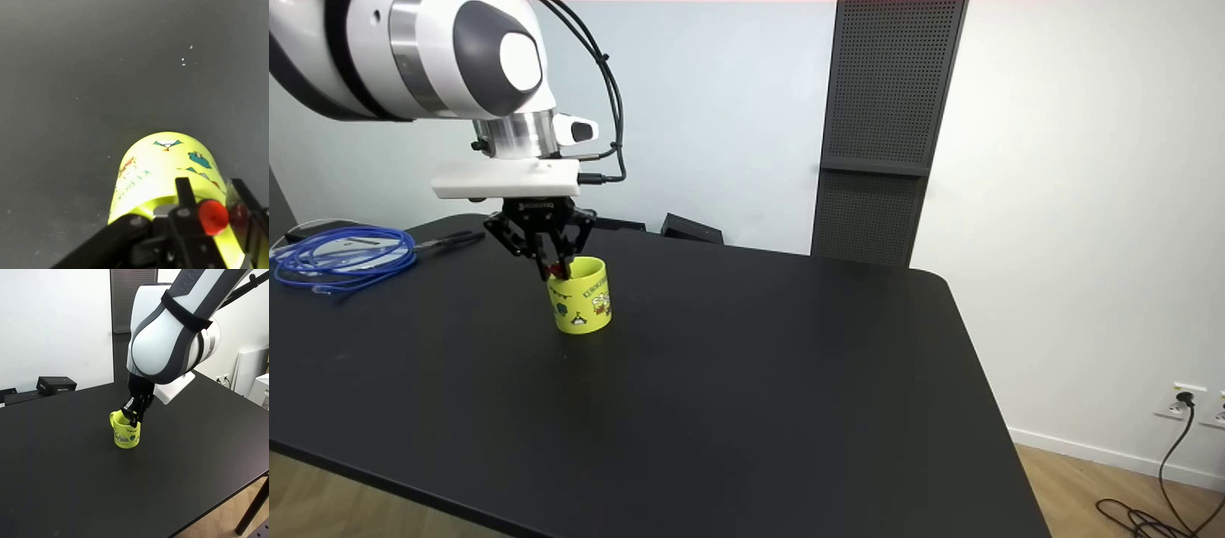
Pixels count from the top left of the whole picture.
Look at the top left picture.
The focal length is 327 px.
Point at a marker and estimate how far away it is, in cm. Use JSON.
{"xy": [213, 217], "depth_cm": 16.4}
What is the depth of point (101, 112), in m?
0.26
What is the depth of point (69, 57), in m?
0.24
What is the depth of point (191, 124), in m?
0.27
